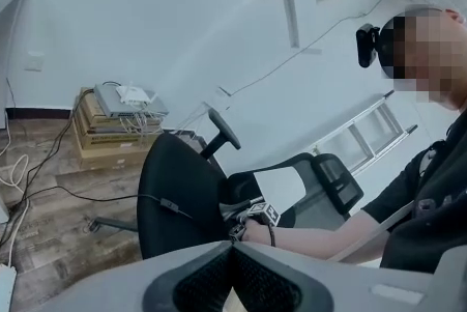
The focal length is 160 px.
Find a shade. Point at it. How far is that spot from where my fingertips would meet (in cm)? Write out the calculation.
Where the fingertips would meet: at (239, 238), depth ≈ 11.0 cm
Shade: at (289, 191), depth ≈ 58.8 cm
Forward = object depth - fingertip depth = 58.8 - 11.0 = 47.8 cm
Right of the fingertips ≈ 23.1 cm
Down from the fingertips ≈ 4.6 cm
Distance = √(forward² + right² + down²) = √(47.8² + 23.1² + 4.6²) = 53.3 cm
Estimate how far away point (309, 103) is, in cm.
126.6
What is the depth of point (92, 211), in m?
0.617
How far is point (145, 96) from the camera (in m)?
0.814
